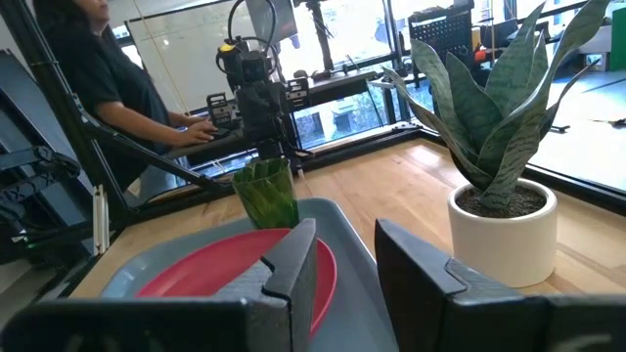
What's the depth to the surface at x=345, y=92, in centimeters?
Roughly 116.7 cm.
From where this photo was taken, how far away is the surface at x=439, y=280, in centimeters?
Roughly 6.5 cm.
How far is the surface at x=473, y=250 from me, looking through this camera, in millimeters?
Roughly 313 mm.
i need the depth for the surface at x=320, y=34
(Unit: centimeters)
Roughly 152.0 cm.
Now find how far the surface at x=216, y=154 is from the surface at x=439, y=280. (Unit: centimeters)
Roughly 107.0 cm.
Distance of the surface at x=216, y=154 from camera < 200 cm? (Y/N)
Y.
